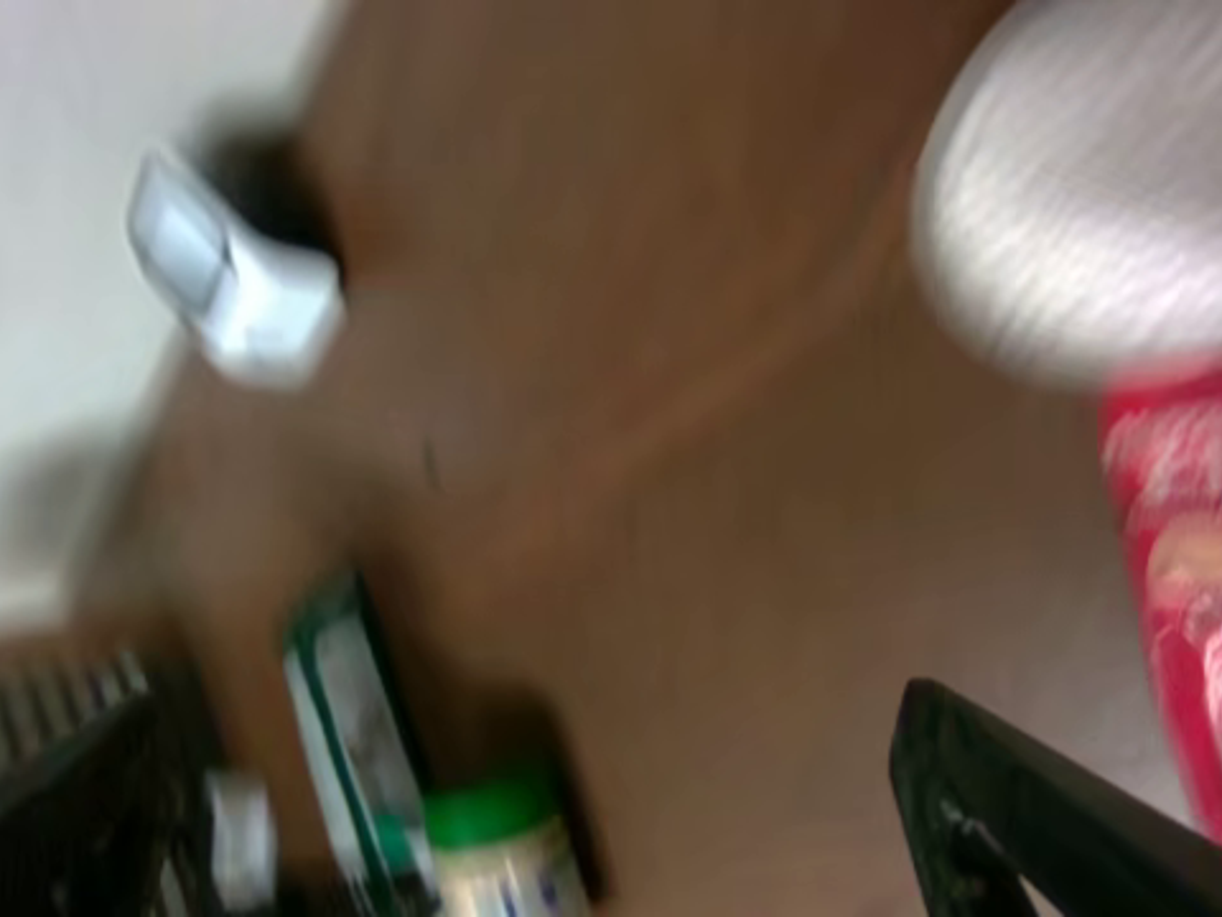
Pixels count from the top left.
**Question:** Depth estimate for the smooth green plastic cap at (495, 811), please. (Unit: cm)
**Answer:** 39.4 centimeters

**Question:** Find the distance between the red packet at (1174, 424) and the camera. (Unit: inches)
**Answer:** 8.4 inches

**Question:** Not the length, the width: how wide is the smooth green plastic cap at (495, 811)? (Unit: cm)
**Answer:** 2.7 centimeters

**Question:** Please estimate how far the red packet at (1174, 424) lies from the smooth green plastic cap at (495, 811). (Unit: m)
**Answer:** 0.313 meters

